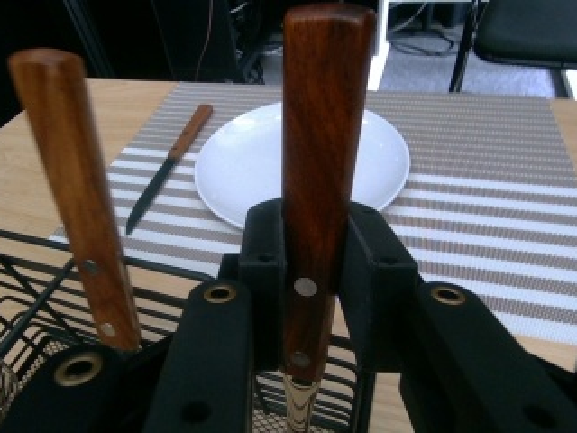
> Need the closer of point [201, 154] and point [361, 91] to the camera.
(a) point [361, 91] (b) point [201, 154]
(a) point [361, 91]
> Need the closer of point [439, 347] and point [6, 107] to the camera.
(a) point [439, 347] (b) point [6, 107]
(a) point [439, 347]
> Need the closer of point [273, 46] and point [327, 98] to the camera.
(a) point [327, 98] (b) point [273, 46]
(a) point [327, 98]
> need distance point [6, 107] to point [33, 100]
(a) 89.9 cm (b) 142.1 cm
(b) 142.1 cm
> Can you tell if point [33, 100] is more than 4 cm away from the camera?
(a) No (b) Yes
(b) Yes
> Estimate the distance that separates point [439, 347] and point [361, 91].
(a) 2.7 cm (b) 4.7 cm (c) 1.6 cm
(b) 4.7 cm
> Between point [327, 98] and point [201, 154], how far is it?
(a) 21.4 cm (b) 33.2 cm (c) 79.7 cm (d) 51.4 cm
(b) 33.2 cm
